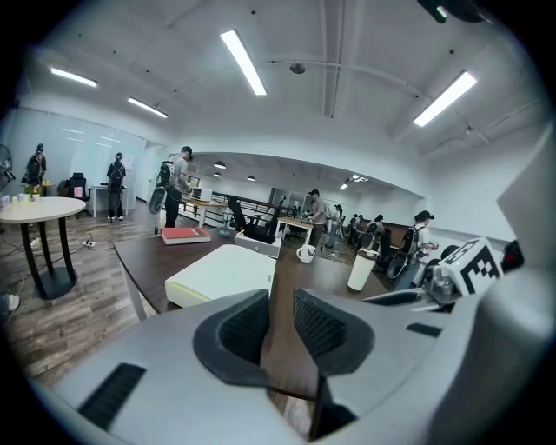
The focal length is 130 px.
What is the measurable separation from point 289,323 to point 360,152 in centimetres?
326.8

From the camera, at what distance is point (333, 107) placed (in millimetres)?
2107

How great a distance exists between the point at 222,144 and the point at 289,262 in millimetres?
3786

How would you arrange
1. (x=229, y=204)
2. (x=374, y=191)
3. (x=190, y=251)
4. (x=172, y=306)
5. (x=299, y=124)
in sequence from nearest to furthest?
(x=172, y=306), (x=190, y=251), (x=229, y=204), (x=299, y=124), (x=374, y=191)

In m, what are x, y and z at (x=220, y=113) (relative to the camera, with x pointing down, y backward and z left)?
(-3.227, -2.974, 1.747)

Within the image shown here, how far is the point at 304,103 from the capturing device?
241.5 cm

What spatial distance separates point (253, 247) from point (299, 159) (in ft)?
8.672

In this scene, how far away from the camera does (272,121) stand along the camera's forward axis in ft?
8.960

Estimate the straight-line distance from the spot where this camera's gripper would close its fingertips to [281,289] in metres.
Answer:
0.373

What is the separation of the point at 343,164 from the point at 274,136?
5.613ft

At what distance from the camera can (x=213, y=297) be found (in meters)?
0.245

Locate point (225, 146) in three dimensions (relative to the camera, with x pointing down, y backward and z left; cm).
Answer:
(-210.2, -312.8, 148.6)

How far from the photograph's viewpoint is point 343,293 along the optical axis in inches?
18.56

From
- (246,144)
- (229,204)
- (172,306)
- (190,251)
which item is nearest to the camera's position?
(172,306)

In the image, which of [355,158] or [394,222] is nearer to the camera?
[355,158]

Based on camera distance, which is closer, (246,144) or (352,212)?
(246,144)

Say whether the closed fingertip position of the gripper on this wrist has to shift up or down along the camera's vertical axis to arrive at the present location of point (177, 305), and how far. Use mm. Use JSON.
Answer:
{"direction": "down", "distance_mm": 149}

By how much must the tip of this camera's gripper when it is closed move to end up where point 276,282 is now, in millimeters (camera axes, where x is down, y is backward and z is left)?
(173, -360, 20)

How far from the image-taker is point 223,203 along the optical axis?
2855 mm

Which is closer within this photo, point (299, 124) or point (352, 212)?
point (299, 124)

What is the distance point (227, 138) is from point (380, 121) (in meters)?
3.838

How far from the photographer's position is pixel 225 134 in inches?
120.76

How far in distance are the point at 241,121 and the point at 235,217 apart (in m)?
2.679

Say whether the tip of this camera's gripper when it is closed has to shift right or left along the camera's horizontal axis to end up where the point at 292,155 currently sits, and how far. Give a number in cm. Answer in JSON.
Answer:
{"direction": "right", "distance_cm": 27.4}

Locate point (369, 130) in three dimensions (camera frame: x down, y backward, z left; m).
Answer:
(-2.098, -2.253, -2.032)

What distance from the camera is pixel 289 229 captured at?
4342 millimetres

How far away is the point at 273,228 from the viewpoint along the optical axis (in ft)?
10.059
